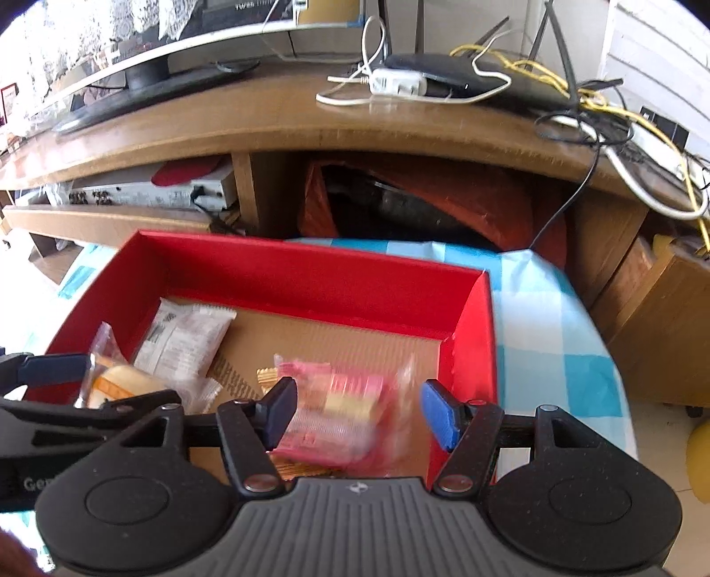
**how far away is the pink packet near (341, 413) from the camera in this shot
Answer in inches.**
The pink packet near (341, 413) sits about 7.0in away.

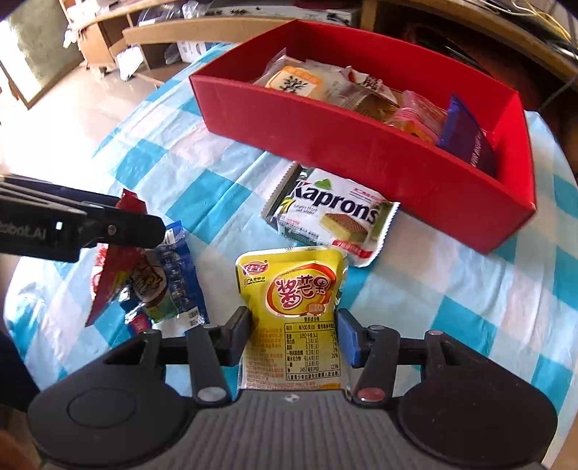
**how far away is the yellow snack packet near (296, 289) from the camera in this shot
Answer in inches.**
The yellow snack packet near (296, 289) sits about 5.3in away.

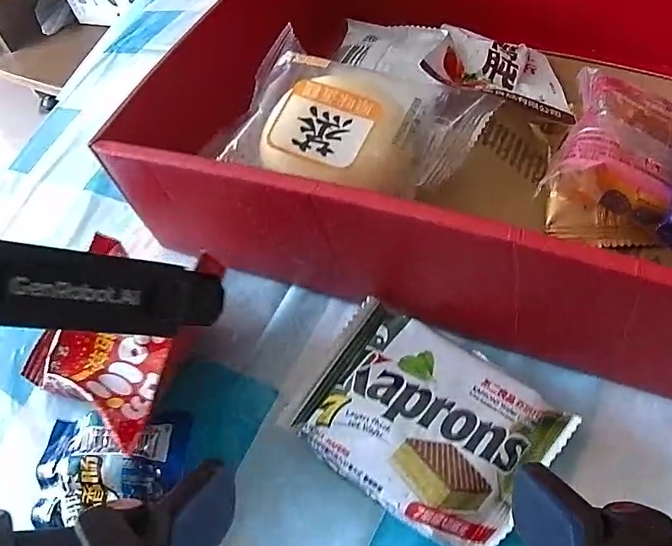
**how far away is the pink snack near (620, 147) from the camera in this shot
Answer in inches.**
The pink snack near (620, 147) sits about 8.2in away.

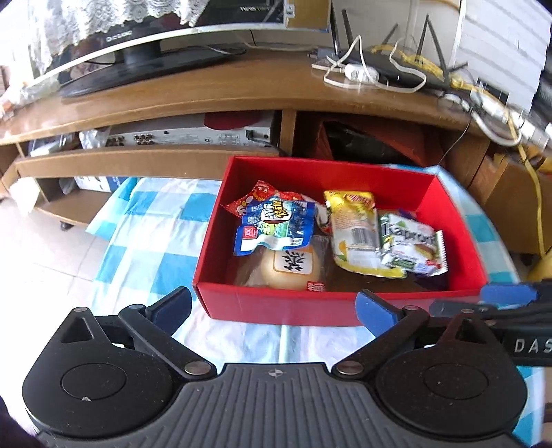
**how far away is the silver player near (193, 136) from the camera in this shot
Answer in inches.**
The silver player near (193, 136) sits about 15.3in away.

